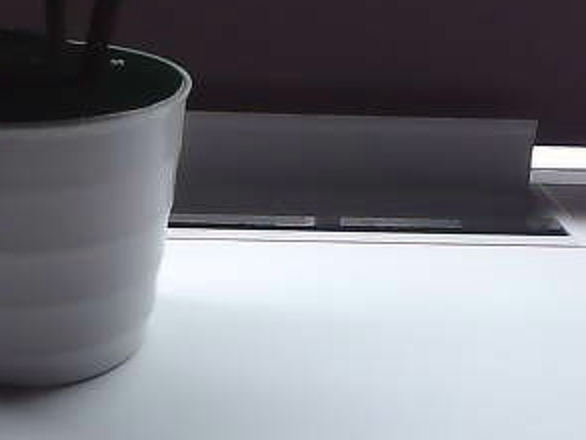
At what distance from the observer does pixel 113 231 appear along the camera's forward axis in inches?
15.78

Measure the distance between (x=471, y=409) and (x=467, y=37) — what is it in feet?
1.201

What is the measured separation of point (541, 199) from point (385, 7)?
7.34 inches

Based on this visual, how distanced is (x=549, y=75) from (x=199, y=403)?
439 millimetres

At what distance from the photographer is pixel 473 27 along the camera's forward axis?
2.337ft

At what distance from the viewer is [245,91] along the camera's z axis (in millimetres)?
720

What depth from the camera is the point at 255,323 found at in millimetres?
502

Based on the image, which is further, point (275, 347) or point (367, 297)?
point (367, 297)

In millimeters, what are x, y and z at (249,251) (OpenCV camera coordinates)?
(-29, 20, 593)

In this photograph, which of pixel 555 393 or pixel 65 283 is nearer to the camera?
pixel 65 283

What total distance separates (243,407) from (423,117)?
347mm

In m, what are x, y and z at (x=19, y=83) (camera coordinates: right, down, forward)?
(-0.130, -0.065, 0.435)

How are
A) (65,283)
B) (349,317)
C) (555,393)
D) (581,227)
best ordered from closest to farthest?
(65,283) → (555,393) → (349,317) → (581,227)

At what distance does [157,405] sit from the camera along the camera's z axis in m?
0.422

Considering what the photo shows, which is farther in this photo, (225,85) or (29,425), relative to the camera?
(225,85)

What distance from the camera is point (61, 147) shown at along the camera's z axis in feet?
1.199

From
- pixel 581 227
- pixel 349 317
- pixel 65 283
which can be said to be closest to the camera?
pixel 65 283

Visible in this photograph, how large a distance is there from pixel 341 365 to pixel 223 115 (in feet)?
0.913

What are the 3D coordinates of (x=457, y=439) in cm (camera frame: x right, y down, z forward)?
(7.5, 10.0, 40.8)

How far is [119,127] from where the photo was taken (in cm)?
37.5

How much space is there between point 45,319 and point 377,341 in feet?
0.592

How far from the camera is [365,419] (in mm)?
420

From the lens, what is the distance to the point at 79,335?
1.371 ft
